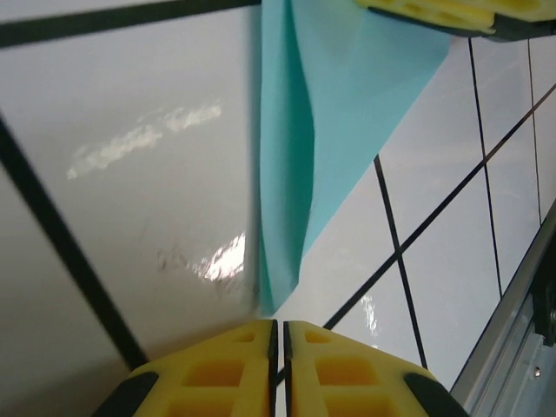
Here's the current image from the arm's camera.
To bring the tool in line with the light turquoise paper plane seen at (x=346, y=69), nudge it right.
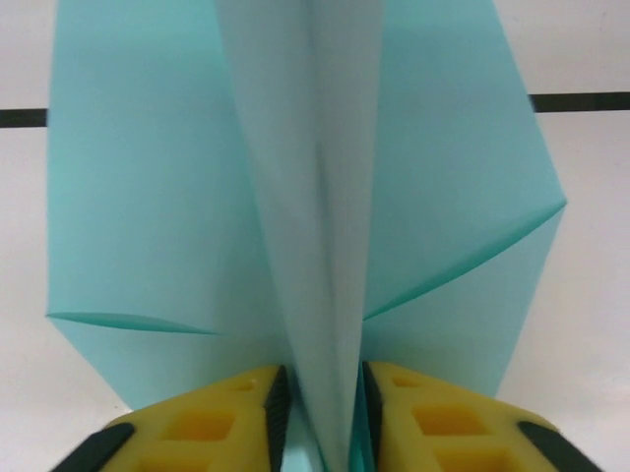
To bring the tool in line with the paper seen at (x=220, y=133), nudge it left.
